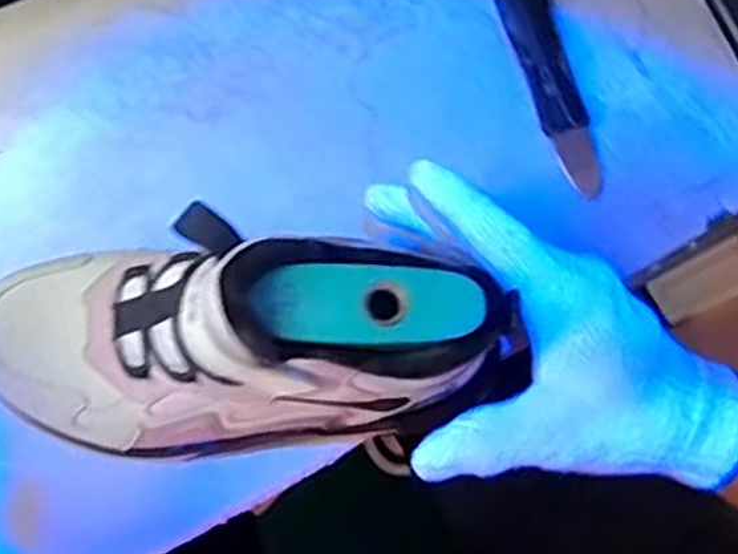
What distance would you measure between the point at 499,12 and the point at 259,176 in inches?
6.43

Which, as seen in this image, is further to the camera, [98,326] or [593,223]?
[593,223]

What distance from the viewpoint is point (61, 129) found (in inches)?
18.80

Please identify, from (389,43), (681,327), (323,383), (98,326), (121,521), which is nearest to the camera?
(323,383)

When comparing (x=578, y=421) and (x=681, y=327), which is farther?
(x=681, y=327)

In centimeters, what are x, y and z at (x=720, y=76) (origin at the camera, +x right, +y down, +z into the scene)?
(19.5, -11.1, 50.3)

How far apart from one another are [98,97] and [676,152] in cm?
31.6

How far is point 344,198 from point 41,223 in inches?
6.30

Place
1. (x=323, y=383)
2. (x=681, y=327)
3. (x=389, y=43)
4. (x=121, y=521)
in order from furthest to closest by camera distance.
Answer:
(x=681, y=327) > (x=389, y=43) > (x=121, y=521) > (x=323, y=383)

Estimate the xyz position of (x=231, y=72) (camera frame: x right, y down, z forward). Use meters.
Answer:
(-0.075, -0.112, 0.488)

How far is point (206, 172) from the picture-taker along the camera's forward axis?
0.477 meters

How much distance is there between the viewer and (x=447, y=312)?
13.11 inches

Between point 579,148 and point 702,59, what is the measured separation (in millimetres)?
90

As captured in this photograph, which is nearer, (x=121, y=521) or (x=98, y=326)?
(x=98, y=326)

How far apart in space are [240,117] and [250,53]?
37mm

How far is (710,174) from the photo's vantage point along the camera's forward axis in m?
0.493

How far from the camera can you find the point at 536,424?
39.5 cm

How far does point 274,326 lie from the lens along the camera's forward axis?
0.325m

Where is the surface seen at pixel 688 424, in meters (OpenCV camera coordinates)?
(0.141, 0.065, 0.402)

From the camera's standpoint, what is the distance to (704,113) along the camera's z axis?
50.0 centimetres

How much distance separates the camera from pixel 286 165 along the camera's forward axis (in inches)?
18.96

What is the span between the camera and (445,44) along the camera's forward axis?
50.3cm

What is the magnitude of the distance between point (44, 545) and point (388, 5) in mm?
339
